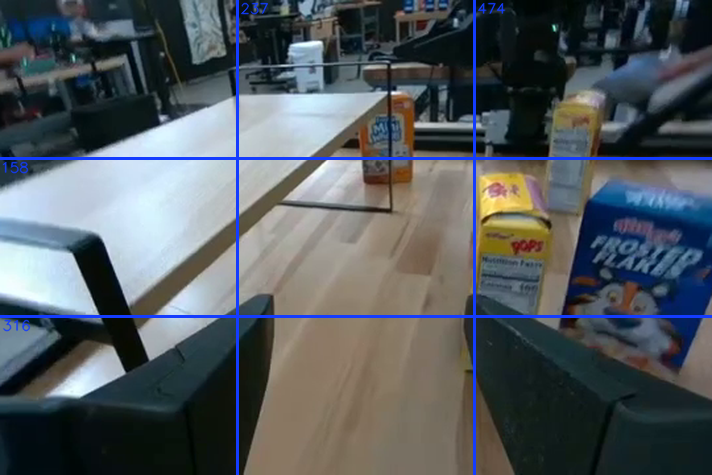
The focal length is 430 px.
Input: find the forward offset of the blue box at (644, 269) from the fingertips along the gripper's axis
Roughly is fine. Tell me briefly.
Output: Around 0.14 m forward.
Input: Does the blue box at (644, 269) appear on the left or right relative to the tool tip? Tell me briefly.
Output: Confirmed: right.
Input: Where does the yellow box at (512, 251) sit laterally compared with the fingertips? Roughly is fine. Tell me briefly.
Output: 0.09 m right, more or less.
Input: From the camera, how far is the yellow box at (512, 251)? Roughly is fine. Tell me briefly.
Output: Approximately 0.25 m.
